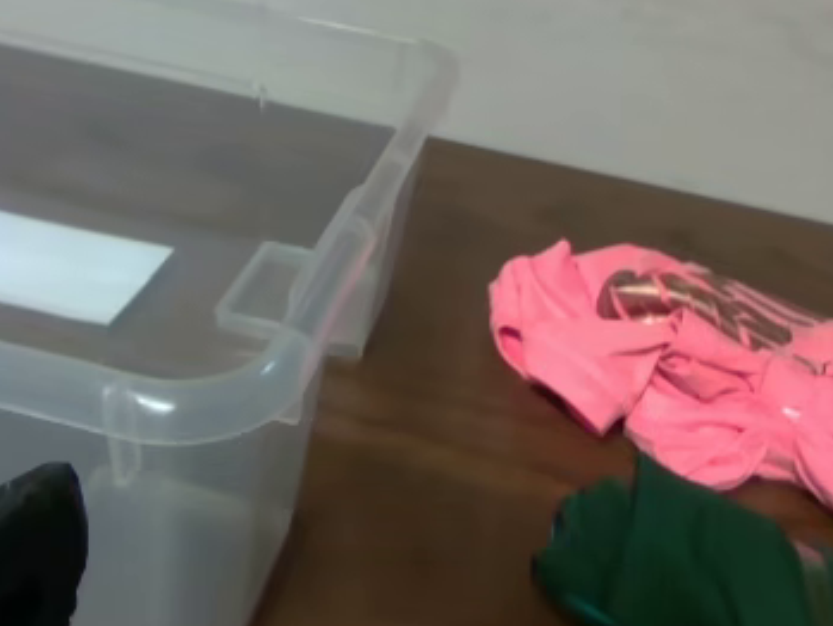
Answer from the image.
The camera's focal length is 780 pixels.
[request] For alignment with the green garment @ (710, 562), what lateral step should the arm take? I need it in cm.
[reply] 7.7 cm right
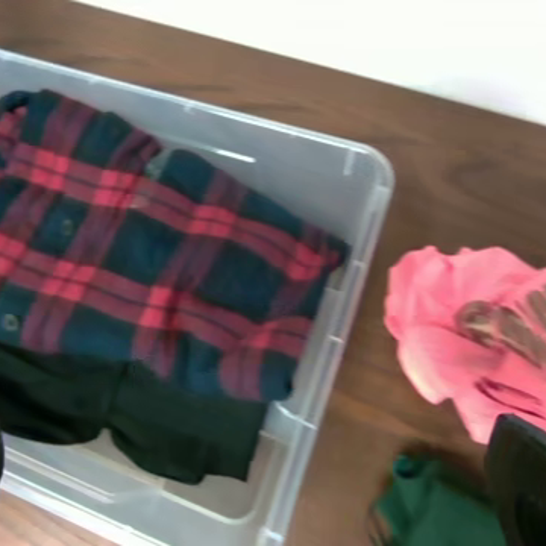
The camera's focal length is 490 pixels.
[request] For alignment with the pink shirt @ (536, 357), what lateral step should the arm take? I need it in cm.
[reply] 20.7 cm right
